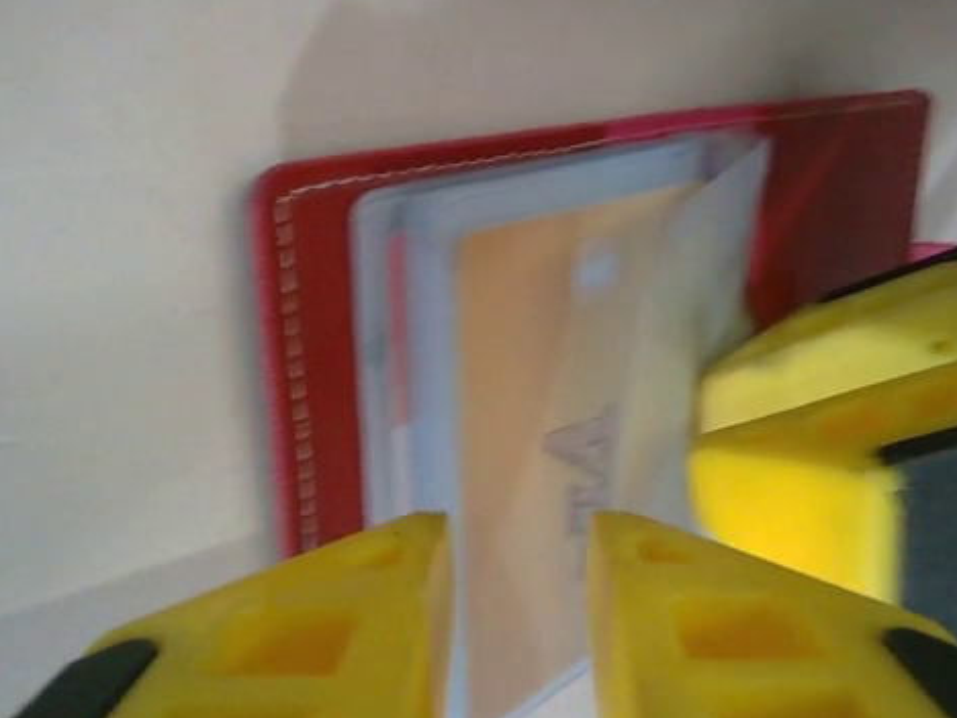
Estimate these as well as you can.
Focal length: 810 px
Operator: how much to nudge the hand left or right for the card holder @ (311,356)
Roughly is fine. Reply in plain English.
Robot: 27mm left, approximately.
Operator: How much farther forward along the gripper's axis is the card holder @ (311,356) than the fingertips? Roughly is fine. Reply in plain English.
Robot: 18mm.
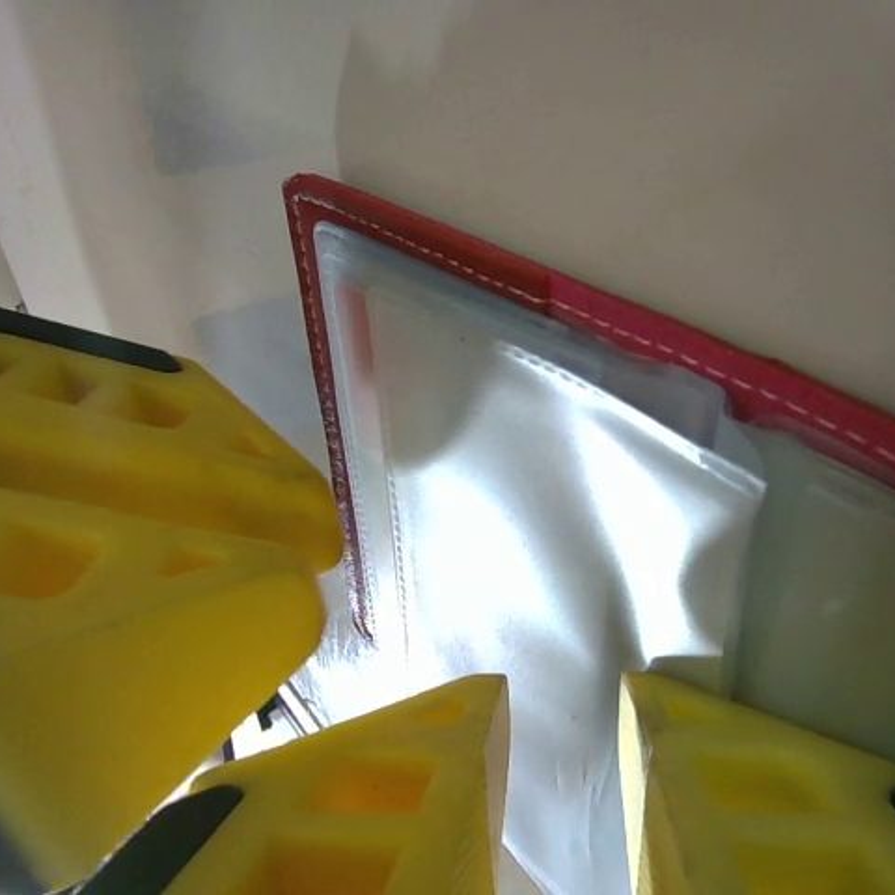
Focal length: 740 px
Operator: how much to nudge the hand left or right for the card holder @ (839,422)
Roughly is fine. Reply in plain English.
Robot: 23mm right, approximately.
